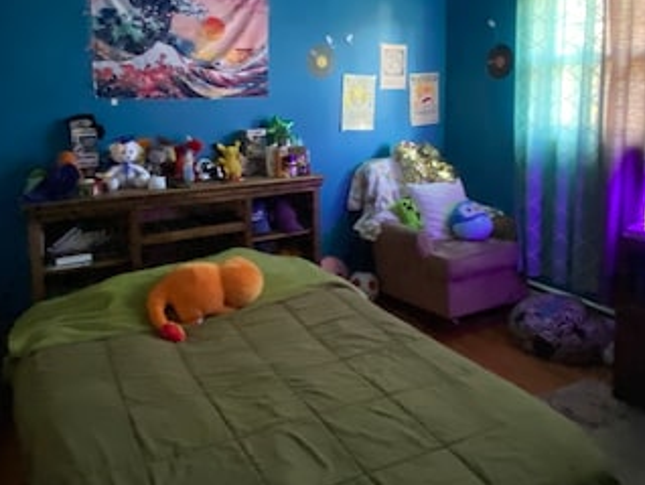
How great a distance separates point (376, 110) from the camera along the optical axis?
11.8 feet

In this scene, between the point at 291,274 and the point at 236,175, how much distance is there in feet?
2.84

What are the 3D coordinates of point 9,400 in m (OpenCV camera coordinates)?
(-1.45, 0.69, 2.52)

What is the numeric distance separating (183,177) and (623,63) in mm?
2419

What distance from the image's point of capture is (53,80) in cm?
256

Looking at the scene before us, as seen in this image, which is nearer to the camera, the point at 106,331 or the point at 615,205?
the point at 106,331

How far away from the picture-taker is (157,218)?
2.90 metres

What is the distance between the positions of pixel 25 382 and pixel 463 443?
1324 mm

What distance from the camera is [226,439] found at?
55.0 inches

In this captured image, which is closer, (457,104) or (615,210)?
(615,210)

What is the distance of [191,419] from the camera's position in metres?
1.47

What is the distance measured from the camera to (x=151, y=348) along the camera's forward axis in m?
1.84

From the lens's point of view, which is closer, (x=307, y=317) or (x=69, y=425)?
(x=69, y=425)

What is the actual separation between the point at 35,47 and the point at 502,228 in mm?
2860

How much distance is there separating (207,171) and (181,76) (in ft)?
1.88

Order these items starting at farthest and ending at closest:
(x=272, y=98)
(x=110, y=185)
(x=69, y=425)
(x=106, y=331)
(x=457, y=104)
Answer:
(x=457, y=104) > (x=272, y=98) > (x=110, y=185) > (x=106, y=331) > (x=69, y=425)

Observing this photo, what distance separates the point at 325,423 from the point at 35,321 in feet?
4.21

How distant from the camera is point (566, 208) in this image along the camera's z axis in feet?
10.2

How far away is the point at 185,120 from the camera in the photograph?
9.61 ft

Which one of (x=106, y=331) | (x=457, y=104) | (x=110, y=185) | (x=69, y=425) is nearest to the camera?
(x=69, y=425)

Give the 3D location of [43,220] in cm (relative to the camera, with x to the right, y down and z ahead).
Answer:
(-133, -12, 244)

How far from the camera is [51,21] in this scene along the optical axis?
8.11 feet

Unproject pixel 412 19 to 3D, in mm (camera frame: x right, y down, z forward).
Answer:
(658, -1645, 3568)
